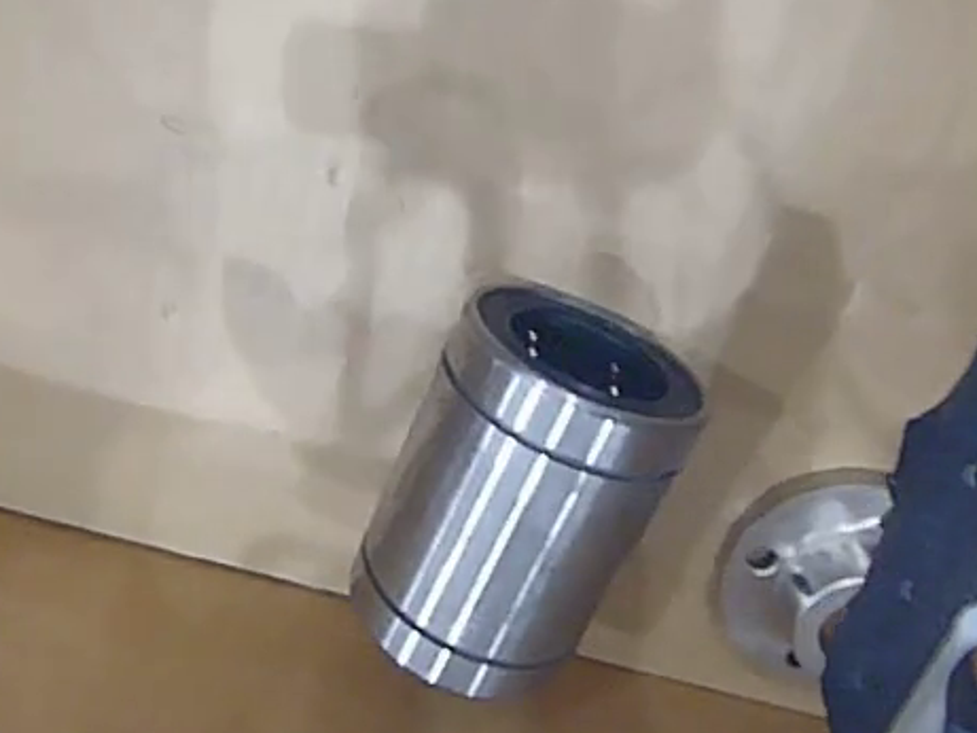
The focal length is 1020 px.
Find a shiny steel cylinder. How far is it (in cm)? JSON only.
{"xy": [522, 498], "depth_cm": 17.0}
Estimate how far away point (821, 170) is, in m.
0.199
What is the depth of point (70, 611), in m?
0.231
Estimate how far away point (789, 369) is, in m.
0.216
